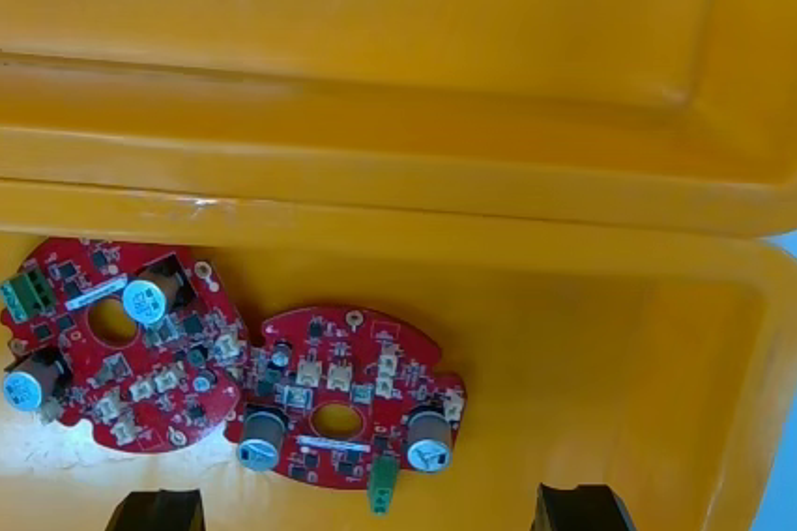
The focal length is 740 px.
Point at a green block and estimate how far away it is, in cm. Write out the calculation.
Pixel: (382, 479)
Opposite edges: (379, 513), (385, 458)
Span in pixels = √((385 - 379)² + (513 - 458)²) = 55 px
Real span ≈ 2.2 cm
Distance from the camera = focal length · real span / span in pixels = 740 · 2.2 / 55 = 29.6 cm
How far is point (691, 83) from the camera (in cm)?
25.0
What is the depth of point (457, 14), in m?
0.243
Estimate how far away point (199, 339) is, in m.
0.260
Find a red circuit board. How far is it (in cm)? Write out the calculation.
Pixel: (186, 376)
Opposite edges: (12, 339), (247, 356)
Span in pixels = √((247 - 12)² + (356 - 339)²) = 236 px
Real span ≈ 8.9 cm
Distance from the camera = focal length · real span / span in pixels = 740 · 8.9 / 236 = 27.9 cm
